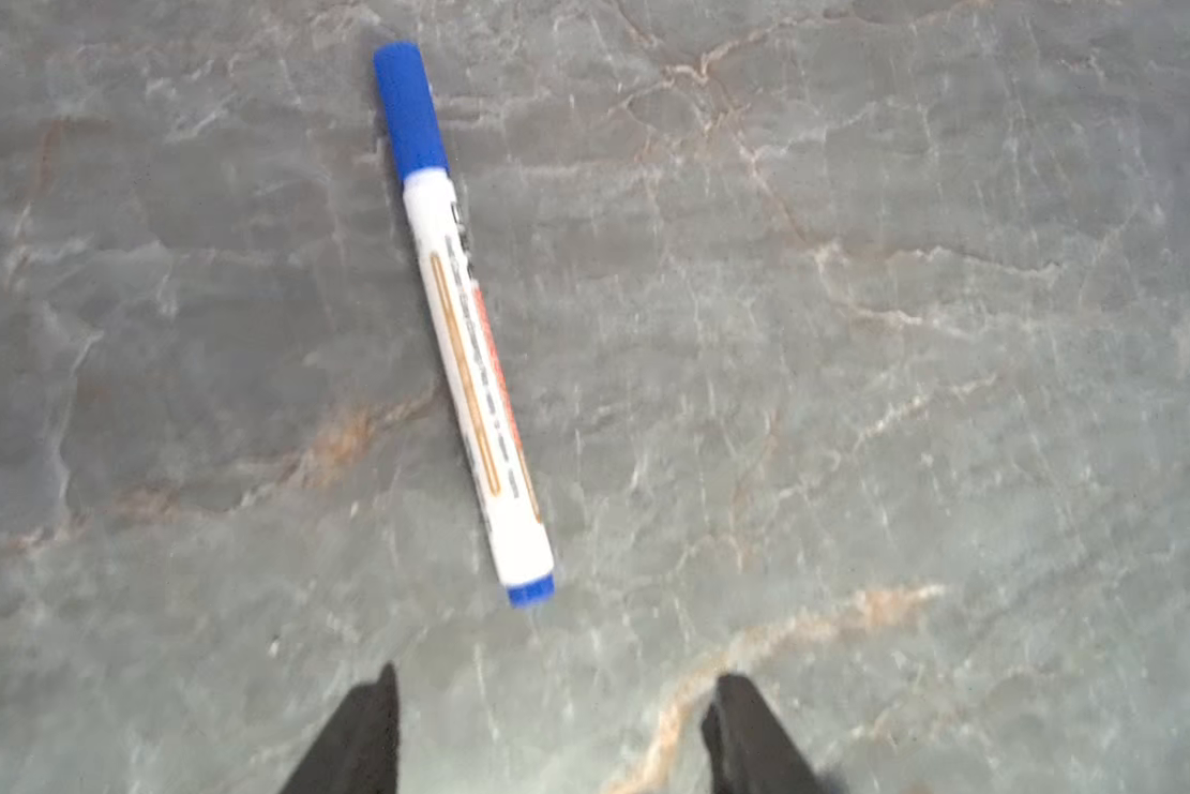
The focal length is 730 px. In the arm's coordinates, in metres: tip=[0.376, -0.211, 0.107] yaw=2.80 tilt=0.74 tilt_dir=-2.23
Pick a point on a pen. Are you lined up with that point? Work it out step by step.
Pen: at (518, 542)
Spot straight below the gripper: (427, 620)
Offset right in the image: about 0.020 m
Offset up in the image: about 0.018 m
Image right, in the arm's axes = (cos(yaw), sin(yaw)) = (cos(2.80), sin(2.80)) = (-0.942, 0.335)
Image up, in the arm's axes = (-sin(yaw), cos(yaw)) = (-0.335, -0.942)
Move = offset right * image right + offset up * image up = 0.020 * (-0.942, 0.335) + 0.018 * (-0.335, -0.942) = (-0.025, -0.010) m
New position = tip + move = (0.376, -0.211) + (-0.025, -0.010) = (0.351, -0.221) m
Distance to move = sqrt((-0.025)^2 + (-0.010)^2) = 0.027 m
Lined up (within 0.02 m)? 0.027 >= 0.02, so no
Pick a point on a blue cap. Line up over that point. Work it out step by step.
Blue cap: at (397, 60)
Spot straight below the gripper: (427, 620)
Offset right in the image: about -0.014 m
Offset up in the image: about 0.135 m
Image right, in the arm's axes = (cos(yaw), sin(yaw)) = (cos(2.80), sin(2.80)) = (-0.942, 0.335)
Image up, in the arm's axes = (-sin(yaw), cos(yaw)) = (-0.335, -0.942)
Move = offset right * image right + offset up * image up = -0.014 * (-0.942, 0.335) + 0.135 * (-0.335, -0.942) = (-0.032, -0.132) m
New position = tip + move = (0.376, -0.211) + (-0.032, -0.132) = (0.344, -0.343) m
Distance to move = sqrt((-0.032)^2 + (-0.132)^2) = 0.136 m
Lined up before moving (within 0.02 m)? 0.136 >= 0.02, so no
